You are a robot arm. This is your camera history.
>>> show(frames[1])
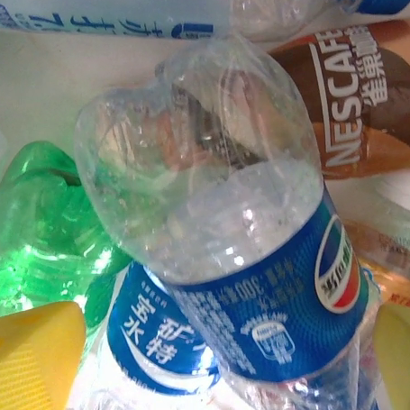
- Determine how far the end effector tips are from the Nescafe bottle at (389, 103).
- 0.08 meters.
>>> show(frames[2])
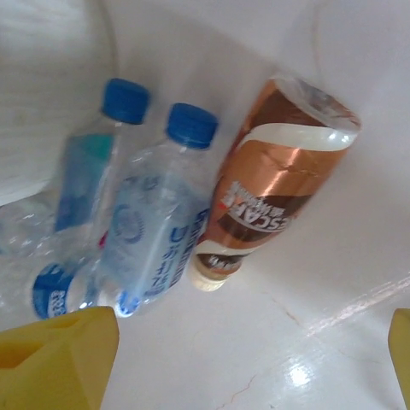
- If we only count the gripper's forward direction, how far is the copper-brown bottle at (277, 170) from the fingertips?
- 0.09 meters.
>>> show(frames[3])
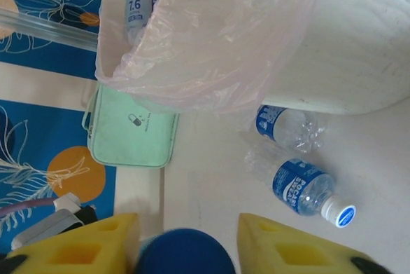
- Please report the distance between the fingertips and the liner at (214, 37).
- 0.10 meters.
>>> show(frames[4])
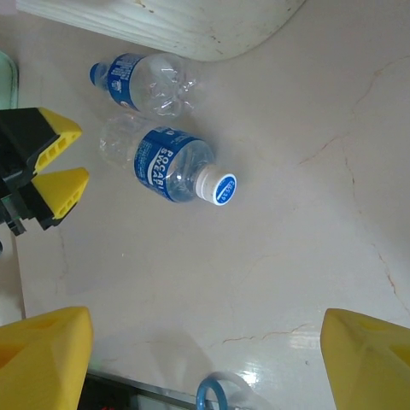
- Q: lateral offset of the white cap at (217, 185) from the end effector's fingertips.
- Right by 0.01 meters.
